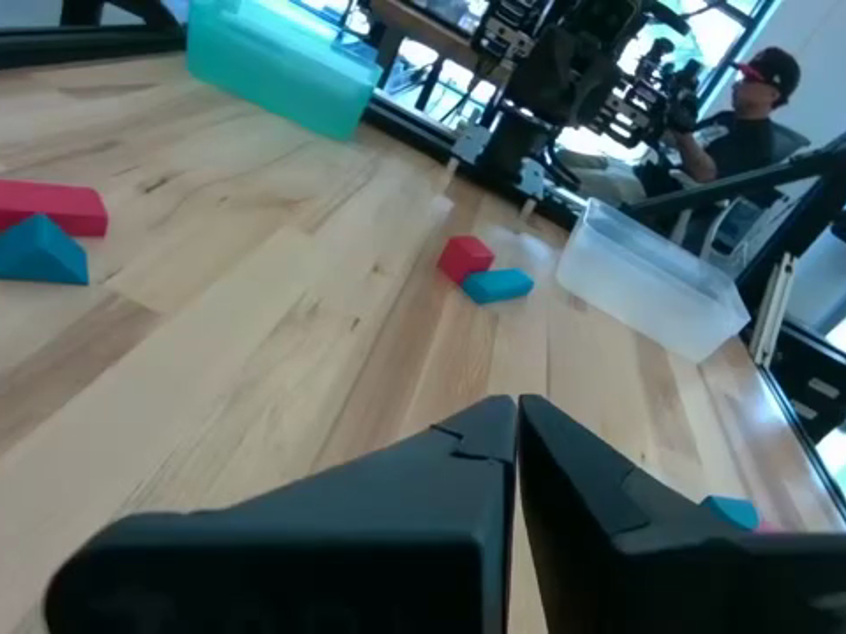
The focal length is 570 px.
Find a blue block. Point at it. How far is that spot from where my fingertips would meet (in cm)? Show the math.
Where the fingertips would meet: at (515, 422), depth ≈ 11.0 cm
Blue block: at (36, 254), depth ≈ 26.5 cm
Forward = object depth - fingertip depth = 26.5 - 11.0 = 15.5 cm
Right of the fingertips ≈ -21.0 cm
Down from the fingertips ≈ -5.1 cm
Straight-line distance = √(forward² + right² + down²) = √(15.5² + (-21.0)² + (-5.1)²) = 26.6 cm
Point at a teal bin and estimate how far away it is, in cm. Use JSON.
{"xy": [270, 53], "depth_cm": 53.5}
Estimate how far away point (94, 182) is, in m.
0.354
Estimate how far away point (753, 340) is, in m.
0.701
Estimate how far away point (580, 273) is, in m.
0.560
